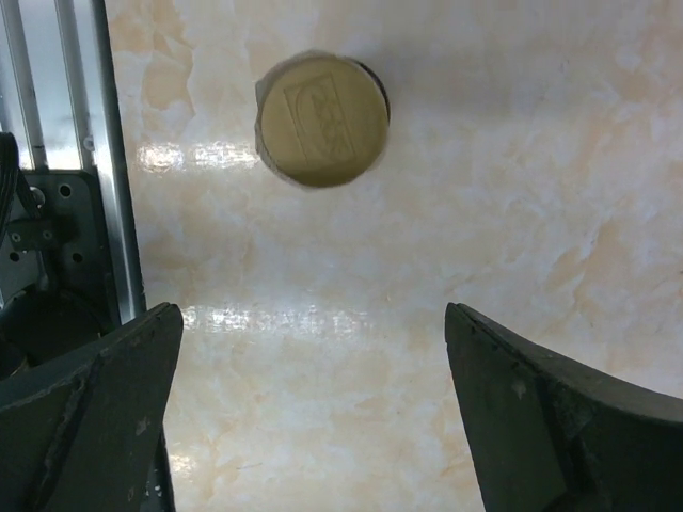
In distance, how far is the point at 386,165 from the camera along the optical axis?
252 millimetres

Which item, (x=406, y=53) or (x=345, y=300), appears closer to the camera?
(x=406, y=53)

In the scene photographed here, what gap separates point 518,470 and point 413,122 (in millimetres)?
186

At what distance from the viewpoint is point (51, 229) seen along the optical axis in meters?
0.260

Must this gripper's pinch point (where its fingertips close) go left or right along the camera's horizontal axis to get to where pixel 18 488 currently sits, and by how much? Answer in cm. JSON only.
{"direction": "left", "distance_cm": 3.7}

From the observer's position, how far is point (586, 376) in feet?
0.305

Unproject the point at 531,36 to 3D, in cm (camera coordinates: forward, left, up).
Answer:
(23.1, -9.3, 10.7)

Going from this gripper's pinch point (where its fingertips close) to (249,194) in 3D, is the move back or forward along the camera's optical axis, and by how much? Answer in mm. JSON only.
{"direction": "forward", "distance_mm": 111}

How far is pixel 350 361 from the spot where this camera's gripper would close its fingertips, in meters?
0.151

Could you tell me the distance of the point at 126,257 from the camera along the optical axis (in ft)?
0.895

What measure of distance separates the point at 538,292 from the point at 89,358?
0.807 ft

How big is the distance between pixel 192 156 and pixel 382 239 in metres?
0.117

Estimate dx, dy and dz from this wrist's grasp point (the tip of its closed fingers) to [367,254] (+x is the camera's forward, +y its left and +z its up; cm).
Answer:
(12.0, -2.5, 2.0)

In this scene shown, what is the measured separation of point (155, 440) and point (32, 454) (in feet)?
0.194

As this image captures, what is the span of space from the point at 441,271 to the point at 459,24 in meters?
0.130

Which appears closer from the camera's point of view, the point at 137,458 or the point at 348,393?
the point at 137,458

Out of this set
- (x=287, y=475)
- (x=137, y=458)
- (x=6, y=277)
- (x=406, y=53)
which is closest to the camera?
(x=137, y=458)

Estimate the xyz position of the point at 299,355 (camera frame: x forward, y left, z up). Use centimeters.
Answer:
(29.2, 2.7, -6.3)

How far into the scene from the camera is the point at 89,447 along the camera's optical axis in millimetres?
85

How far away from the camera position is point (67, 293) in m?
0.266

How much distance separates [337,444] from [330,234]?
0.148 meters

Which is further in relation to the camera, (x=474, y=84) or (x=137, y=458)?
(x=474, y=84)

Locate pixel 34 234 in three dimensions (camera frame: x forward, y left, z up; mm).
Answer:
(260, 182, 13)

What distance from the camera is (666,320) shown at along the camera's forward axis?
27.7cm

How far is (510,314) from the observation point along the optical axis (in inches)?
10.97

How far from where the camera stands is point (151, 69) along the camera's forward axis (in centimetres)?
23.9

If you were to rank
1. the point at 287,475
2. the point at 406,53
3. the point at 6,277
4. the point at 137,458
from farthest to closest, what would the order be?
the point at 287,475
the point at 6,277
the point at 406,53
the point at 137,458
